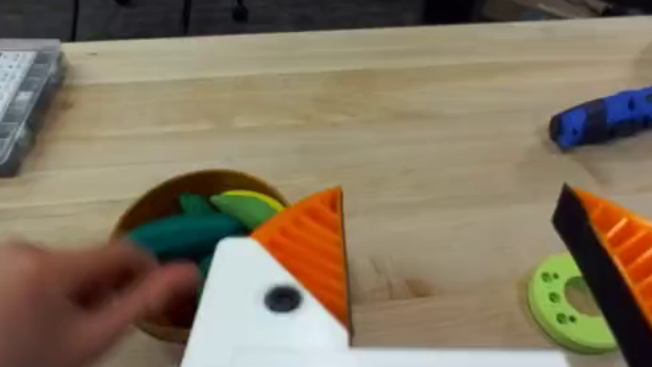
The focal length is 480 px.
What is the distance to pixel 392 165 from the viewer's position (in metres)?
0.555

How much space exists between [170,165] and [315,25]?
168.6 centimetres

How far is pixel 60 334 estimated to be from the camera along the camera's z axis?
9.51 inches

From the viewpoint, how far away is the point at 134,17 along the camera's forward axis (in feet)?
6.532

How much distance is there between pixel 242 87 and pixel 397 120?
18.7 cm

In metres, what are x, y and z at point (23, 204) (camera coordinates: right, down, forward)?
(-0.324, 0.022, 0.526)

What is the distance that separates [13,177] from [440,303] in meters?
0.482

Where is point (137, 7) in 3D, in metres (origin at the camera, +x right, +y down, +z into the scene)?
(-0.776, -0.725, 2.009)

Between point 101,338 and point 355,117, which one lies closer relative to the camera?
point 101,338

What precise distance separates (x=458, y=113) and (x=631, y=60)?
0.798 feet

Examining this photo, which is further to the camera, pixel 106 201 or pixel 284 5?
pixel 284 5

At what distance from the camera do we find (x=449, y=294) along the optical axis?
20.66 inches

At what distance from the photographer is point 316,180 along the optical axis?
0.548m

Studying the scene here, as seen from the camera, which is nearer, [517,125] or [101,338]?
[101,338]

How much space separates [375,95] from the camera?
0.575 m

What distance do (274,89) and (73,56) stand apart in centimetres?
23.5

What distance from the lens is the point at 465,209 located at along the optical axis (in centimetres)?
54.8

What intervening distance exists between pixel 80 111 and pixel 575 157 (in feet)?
1.895

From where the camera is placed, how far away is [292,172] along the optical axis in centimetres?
54.8

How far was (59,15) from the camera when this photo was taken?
78.86 inches

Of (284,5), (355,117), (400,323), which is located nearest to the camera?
(400,323)

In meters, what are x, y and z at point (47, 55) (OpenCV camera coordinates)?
(-0.317, -0.146, 0.558)

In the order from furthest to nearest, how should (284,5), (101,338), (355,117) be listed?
(284,5), (355,117), (101,338)
